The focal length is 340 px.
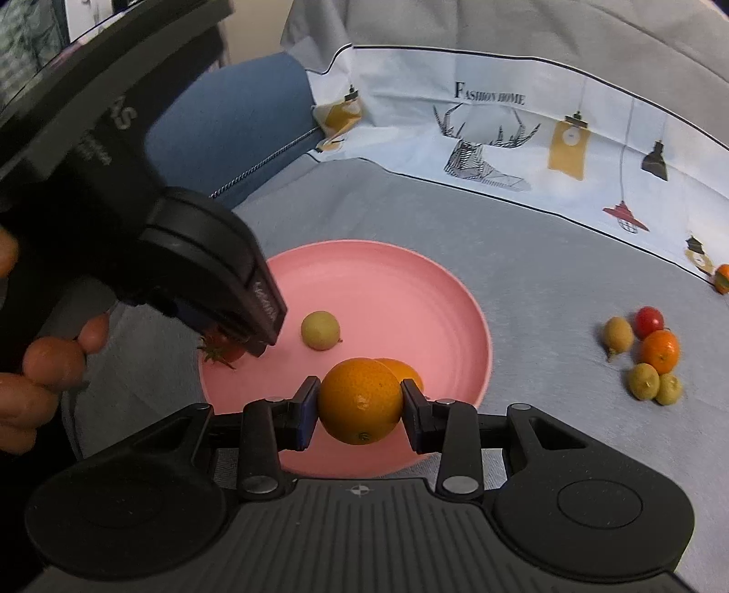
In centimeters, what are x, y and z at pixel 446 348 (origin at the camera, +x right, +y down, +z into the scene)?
(5.8, 3.0, 22.8)

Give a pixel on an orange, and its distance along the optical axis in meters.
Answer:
(359, 402), 0.114 meters

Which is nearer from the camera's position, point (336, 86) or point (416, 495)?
point (416, 495)

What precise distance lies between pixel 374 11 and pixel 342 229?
41.5 centimetres

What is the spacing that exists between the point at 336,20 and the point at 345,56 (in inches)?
3.29

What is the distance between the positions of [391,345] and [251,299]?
14.1cm

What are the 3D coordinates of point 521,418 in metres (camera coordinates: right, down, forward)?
(0.044, 0.031, 0.082)

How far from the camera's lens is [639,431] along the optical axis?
0.573 ft

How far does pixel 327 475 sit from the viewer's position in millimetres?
165

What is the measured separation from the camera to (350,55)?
0.437m

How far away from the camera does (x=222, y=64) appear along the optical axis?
2.447 feet

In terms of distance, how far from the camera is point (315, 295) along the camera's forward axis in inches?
10.57

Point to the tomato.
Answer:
[223,351]

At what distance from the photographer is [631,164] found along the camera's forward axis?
38.5cm

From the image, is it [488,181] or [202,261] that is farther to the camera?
[488,181]

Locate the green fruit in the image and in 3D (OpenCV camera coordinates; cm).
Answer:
(320, 330), at (-2.7, 1.7, 22.5)

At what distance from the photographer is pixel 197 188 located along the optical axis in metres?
0.326

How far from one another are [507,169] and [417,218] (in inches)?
7.53

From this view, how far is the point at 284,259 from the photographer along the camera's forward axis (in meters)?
0.277

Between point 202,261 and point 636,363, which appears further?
point 636,363
